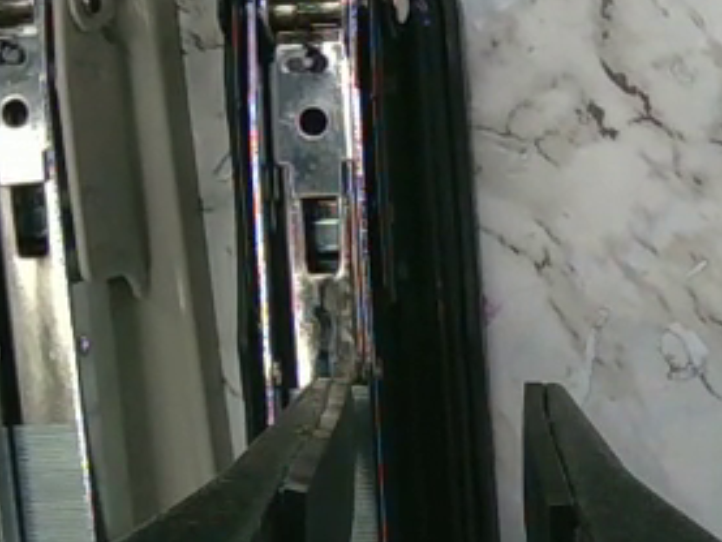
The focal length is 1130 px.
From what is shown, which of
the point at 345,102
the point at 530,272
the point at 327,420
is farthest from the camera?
the point at 530,272

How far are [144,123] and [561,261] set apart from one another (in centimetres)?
7.0

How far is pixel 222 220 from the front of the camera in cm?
19.2

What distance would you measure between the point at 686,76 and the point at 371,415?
71mm

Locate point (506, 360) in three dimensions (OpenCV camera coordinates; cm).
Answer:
(2.4, 1.5, 18.2)

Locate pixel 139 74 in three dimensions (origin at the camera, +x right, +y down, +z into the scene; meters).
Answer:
(-0.035, -0.031, 0.184)

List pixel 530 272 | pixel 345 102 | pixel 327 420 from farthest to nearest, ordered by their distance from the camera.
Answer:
pixel 530 272
pixel 345 102
pixel 327 420

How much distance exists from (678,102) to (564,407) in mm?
66

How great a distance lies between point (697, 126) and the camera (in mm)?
172

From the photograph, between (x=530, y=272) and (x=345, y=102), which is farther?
(x=530, y=272)

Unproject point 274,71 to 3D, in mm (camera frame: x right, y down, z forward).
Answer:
(-12, -28, 158)

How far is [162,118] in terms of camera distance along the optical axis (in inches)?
7.34

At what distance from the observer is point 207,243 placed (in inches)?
7.61

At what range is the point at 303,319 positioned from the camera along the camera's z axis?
0.528 ft

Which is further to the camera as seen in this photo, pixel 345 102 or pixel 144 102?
pixel 144 102

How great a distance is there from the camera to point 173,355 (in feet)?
0.620

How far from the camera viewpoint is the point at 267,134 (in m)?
0.159

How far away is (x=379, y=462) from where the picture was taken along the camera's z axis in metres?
0.161

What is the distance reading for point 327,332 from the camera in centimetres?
16.0

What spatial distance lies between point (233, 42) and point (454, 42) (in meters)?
0.035

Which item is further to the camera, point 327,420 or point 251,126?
point 251,126

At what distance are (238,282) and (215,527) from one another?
90 mm
